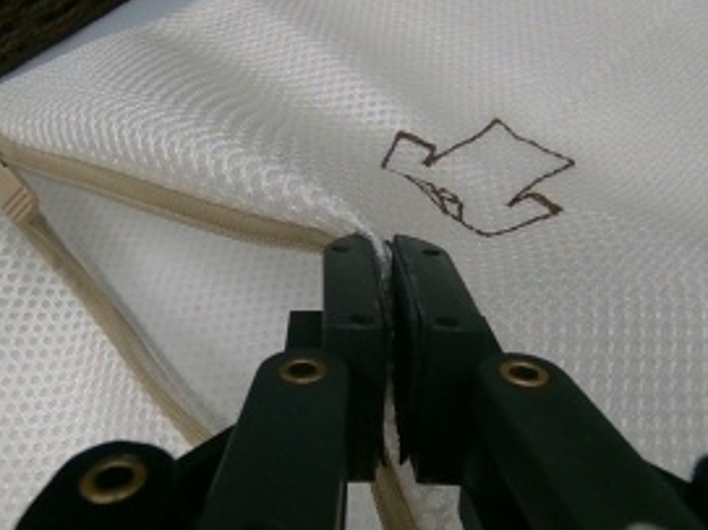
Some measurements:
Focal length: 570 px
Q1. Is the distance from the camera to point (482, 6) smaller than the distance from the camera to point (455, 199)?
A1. nope

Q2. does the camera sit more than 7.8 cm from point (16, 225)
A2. yep

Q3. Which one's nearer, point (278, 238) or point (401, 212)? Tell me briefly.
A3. The nearer to the camera, of point (278, 238) and point (401, 212), is point (278, 238).

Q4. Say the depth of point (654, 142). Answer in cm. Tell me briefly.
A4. Measured from the camera, point (654, 142) is 21.5 cm away.

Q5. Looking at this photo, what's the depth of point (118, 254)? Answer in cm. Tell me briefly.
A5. Seen from the camera, point (118, 254) lies at a depth of 17.4 cm.

